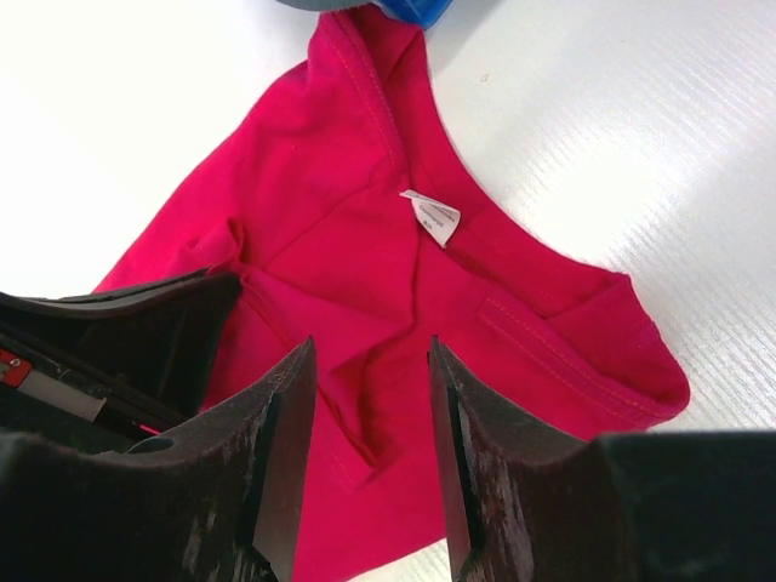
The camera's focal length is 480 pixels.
[INFO] fingertip approach offset of the pink cloth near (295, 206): 10.9 cm
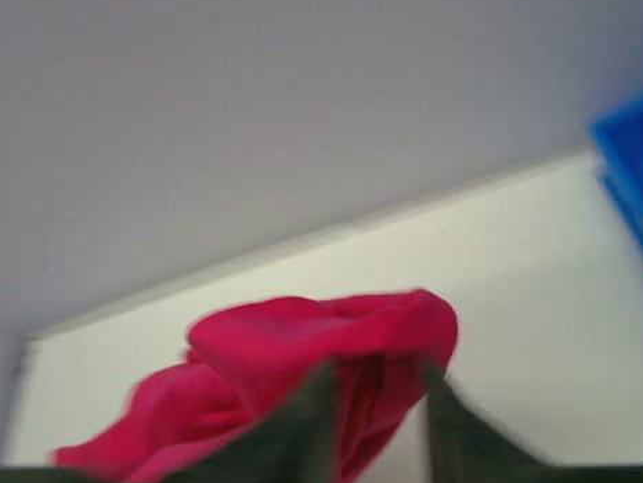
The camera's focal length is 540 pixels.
[INFO] fingertip approach offset of the pink cloth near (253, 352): 1.9 cm
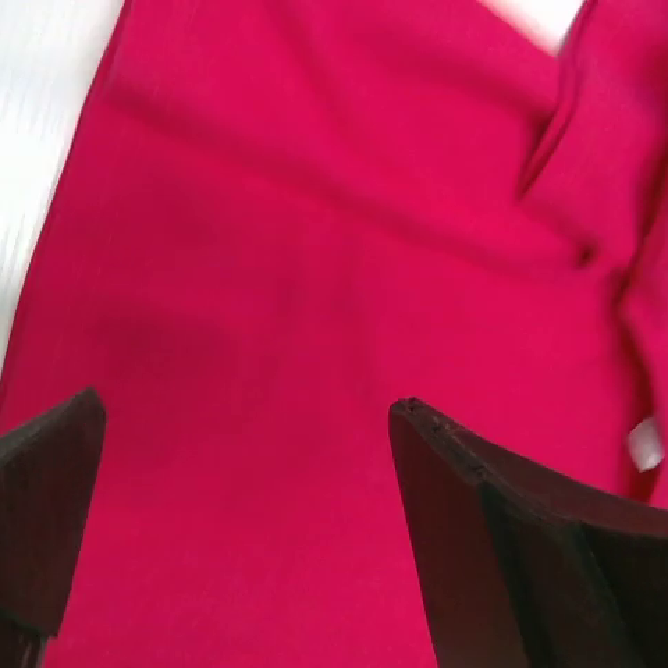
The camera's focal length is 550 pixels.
[INFO] fingertip approach offset of the pink cloth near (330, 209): 10.8 cm
